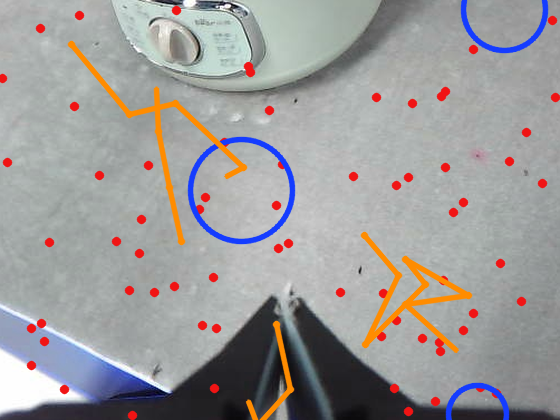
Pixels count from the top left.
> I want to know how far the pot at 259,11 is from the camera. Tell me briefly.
Close to 351 millimetres.
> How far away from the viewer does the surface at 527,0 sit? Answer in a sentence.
It's about 449 millimetres away.
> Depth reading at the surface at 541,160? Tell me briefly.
Depth: 383 millimetres.
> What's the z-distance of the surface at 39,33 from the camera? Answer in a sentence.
It's about 514 millimetres away.
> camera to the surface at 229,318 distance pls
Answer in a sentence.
I'd estimate 366 millimetres.
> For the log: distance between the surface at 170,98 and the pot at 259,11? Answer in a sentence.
They're about 142 millimetres apart.
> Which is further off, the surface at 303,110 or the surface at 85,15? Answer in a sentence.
I think the surface at 85,15.
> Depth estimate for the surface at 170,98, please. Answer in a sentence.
It's roughly 459 millimetres from the lens.
